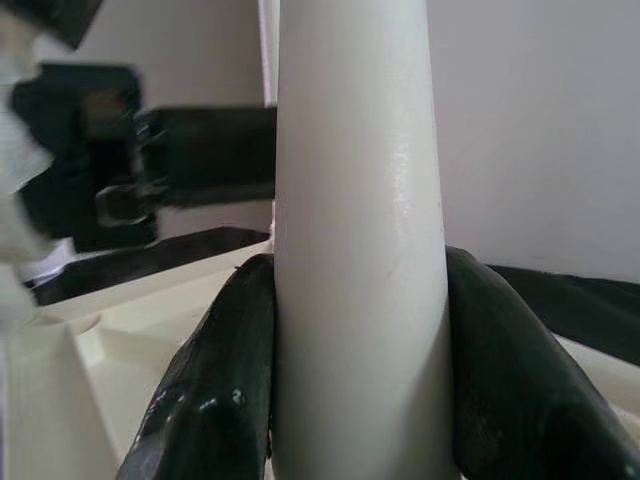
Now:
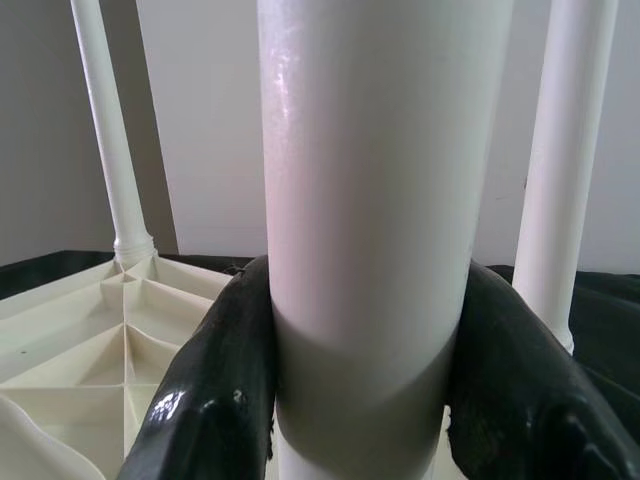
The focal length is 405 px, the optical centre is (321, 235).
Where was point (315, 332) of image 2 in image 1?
moved
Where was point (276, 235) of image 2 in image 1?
moved
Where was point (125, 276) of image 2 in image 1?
hidden
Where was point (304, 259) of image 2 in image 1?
moved
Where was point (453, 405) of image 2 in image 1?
on the gripper
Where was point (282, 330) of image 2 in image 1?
on the gripper
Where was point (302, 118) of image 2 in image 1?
moved
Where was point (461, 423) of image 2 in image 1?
on the gripper
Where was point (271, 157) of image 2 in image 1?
moved
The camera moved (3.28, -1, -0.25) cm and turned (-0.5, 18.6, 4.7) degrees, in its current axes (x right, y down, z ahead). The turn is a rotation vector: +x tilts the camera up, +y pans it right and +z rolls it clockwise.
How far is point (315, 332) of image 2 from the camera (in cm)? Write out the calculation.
Match in image 1: it moved, so can't triangulate
Depth ≈ 6.5 cm
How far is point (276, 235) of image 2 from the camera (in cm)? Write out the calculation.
Match in image 1: it moved, so can't triangulate
Depth ≈ 6.7 cm
